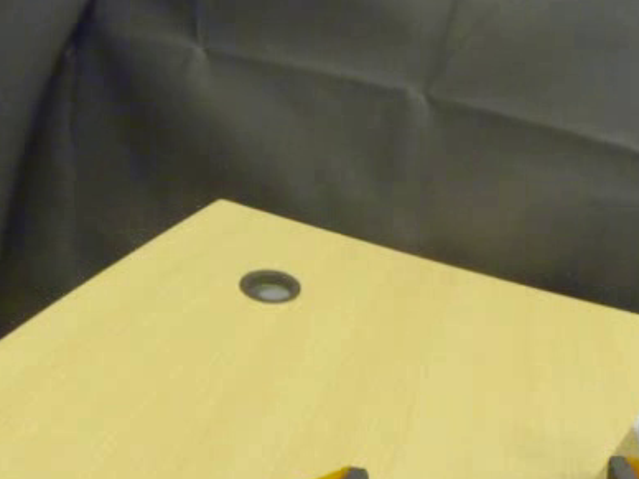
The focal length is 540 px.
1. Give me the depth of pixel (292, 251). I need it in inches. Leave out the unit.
23.2
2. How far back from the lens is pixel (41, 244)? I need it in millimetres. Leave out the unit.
936
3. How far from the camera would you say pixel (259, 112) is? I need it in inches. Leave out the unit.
27.2
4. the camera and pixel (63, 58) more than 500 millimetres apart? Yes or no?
Yes.
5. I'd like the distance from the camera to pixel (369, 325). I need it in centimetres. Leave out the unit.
47.1
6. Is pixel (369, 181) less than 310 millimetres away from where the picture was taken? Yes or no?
No.
